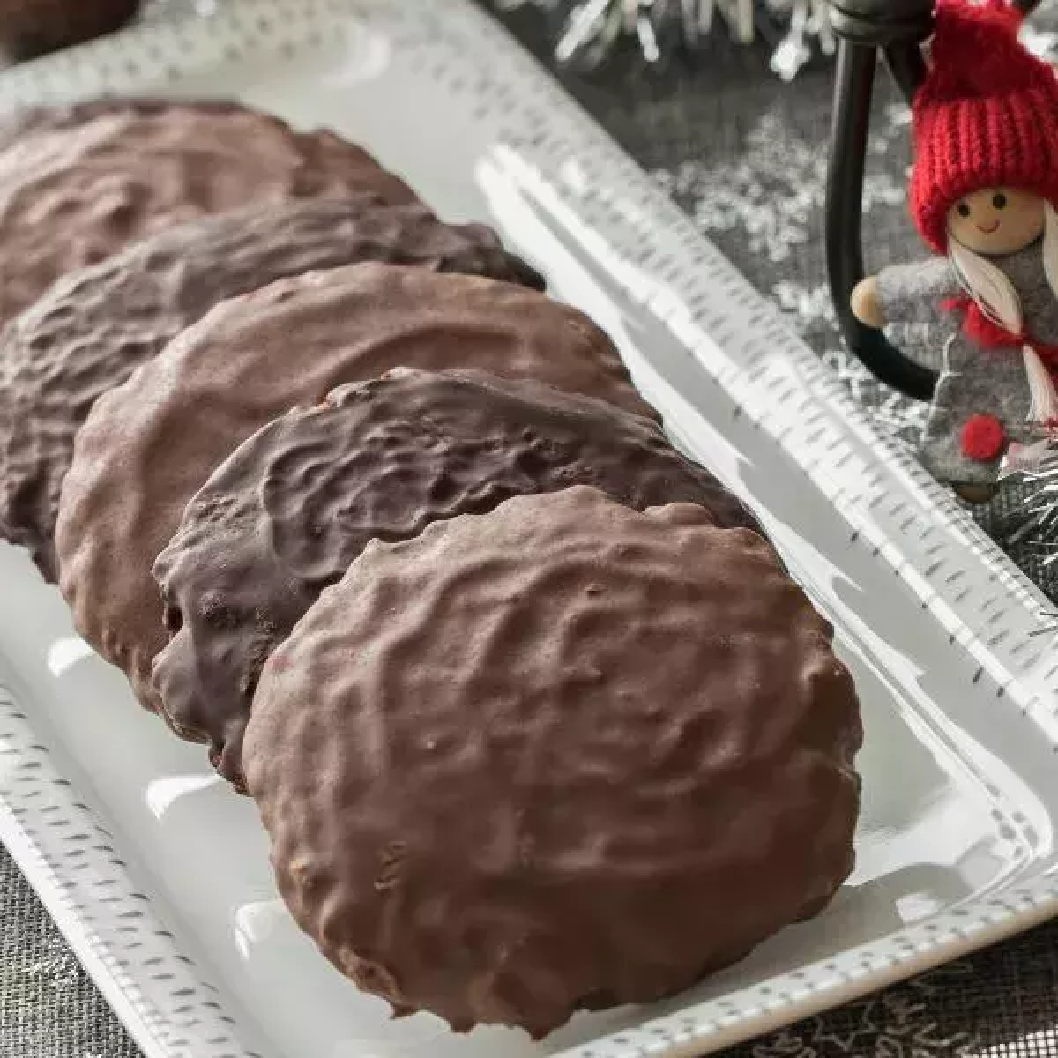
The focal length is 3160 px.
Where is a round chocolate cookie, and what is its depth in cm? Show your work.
Pixel: (552, 762)
Edge pixels: (261, 815), (854, 704)
Size in the image = √((854 - 261)² + (815 - 704)²) = 603 px
Actual size ≈ 8.2 cm
Distance = focal length × actual size / size in the image = 3160 × 8.2 / 603 = 43.0 cm
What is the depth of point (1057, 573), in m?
0.516
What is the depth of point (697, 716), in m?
0.432
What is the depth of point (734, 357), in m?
0.536
